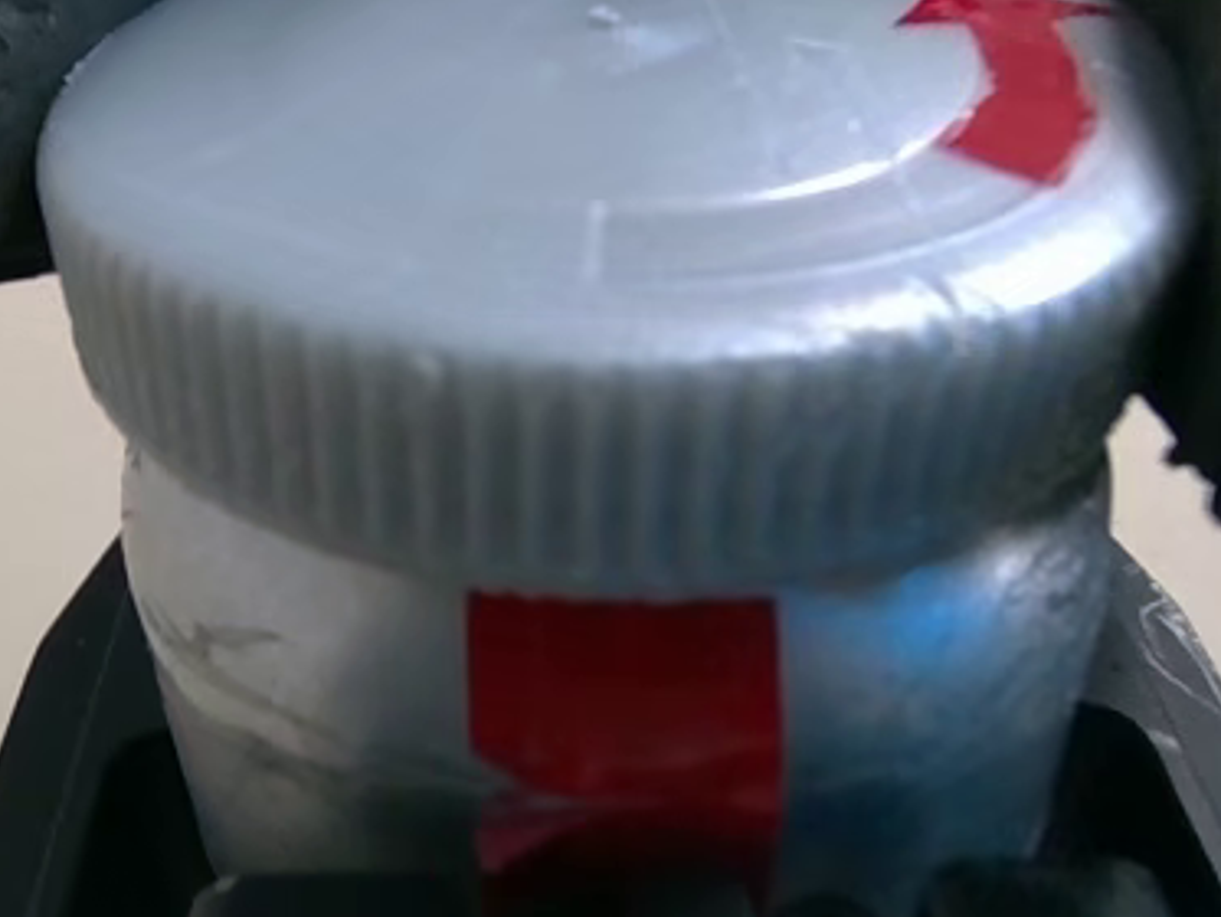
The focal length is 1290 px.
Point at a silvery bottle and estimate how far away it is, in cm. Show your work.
Location: (617, 673)
Edges: (75, 340), (1113, 421)
Span in the image = √((1113 − 75)² + (421 − 340)²) = 1041 px
Actual span ≈ 5.3 cm
Depth = focal length × actual span ÷ span in the image = 1290 × 5.3 ÷ 1041 = 6.6 cm
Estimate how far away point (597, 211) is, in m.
0.061
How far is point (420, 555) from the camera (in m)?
0.061
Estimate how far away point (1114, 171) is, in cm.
6.3
